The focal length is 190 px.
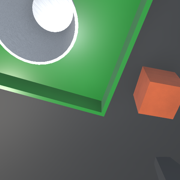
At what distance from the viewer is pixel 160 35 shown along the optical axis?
0.279m

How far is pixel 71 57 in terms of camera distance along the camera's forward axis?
11.84 inches

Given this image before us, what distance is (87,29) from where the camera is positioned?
0.278 metres

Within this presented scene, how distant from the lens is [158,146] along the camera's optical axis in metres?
0.387

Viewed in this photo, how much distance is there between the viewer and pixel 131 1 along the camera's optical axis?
256 millimetres

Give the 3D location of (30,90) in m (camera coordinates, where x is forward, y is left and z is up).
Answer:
(0.303, 0.092, -0.001)

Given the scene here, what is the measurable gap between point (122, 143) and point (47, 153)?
16.2 centimetres

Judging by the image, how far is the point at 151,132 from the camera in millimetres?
371

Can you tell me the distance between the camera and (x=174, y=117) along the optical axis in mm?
350

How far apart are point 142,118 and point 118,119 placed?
46mm

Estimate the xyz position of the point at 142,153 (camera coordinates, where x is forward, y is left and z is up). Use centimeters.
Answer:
(40.1, -11.2, -13.5)

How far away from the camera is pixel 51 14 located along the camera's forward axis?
10.53 inches

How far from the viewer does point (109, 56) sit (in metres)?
0.296

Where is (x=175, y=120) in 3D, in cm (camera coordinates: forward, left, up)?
(35.3, -16.1, -5.8)
